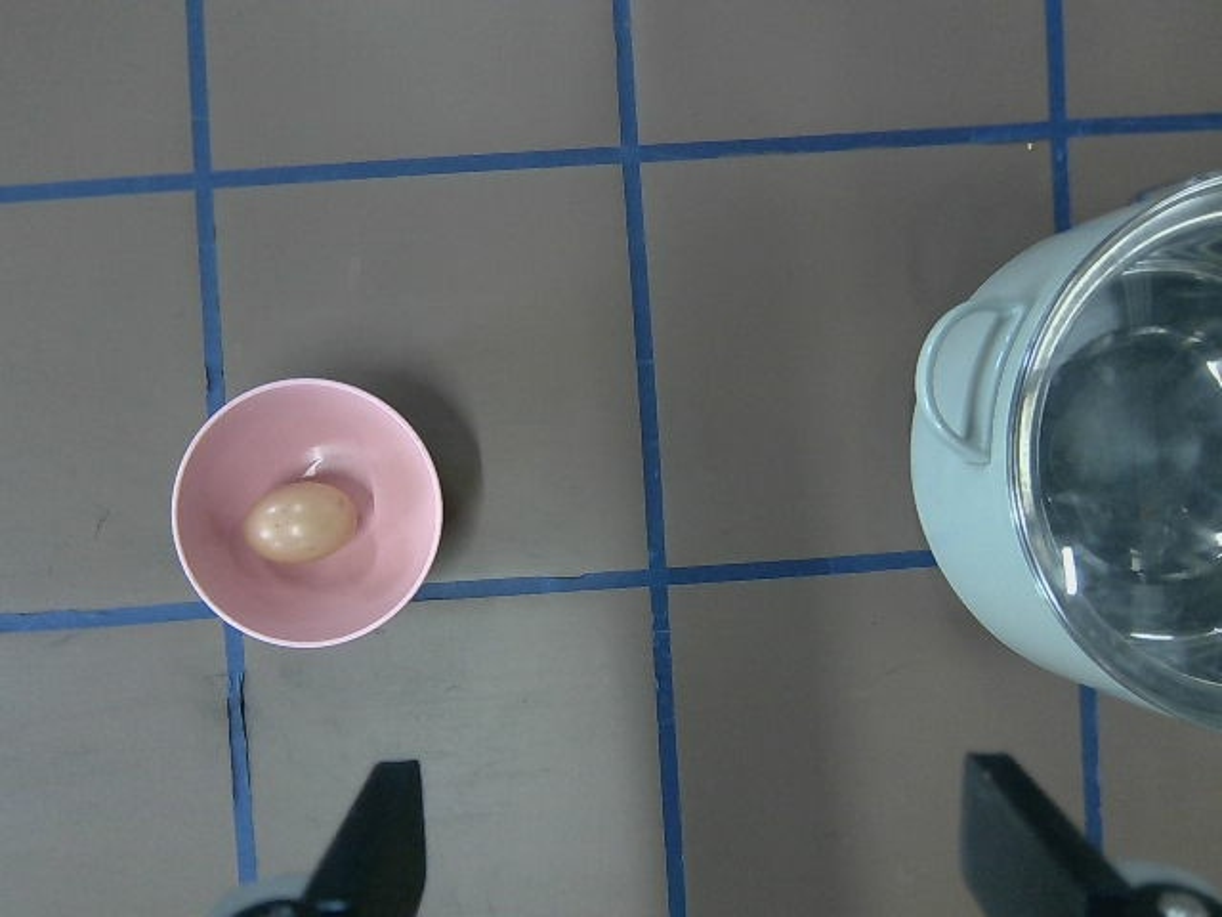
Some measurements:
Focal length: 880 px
the egg at pixel (x=302, y=520) - width - 6.0 centimetres
depth to the egg at pixel (x=302, y=520) - 46.7 centimetres
